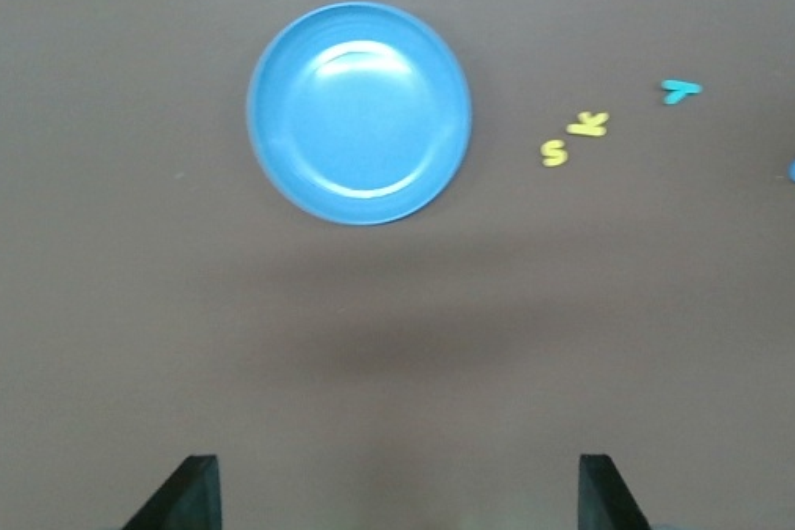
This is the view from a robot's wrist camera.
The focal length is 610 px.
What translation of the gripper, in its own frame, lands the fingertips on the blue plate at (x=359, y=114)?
left: 0.066 metres, then up: 0.141 metres, then forward: 0.416 metres
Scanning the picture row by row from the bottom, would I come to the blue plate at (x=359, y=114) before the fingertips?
no
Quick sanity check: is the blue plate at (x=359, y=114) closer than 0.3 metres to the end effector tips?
no
